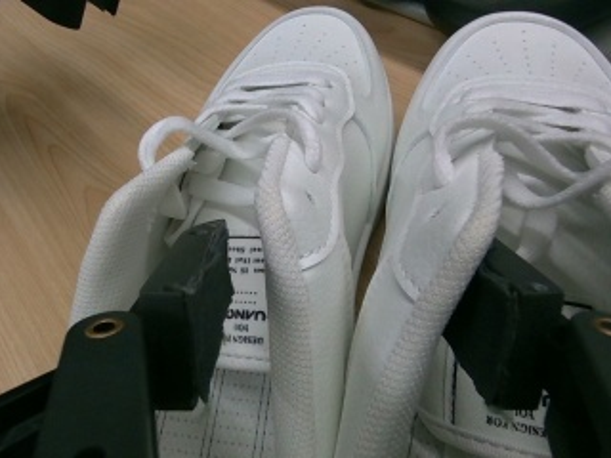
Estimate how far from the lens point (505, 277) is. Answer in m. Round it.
0.07

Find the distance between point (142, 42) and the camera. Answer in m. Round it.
0.33

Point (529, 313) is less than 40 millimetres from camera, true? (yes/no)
no

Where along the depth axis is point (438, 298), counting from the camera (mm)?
77

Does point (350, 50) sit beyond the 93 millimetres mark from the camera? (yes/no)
yes

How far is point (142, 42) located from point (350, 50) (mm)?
217

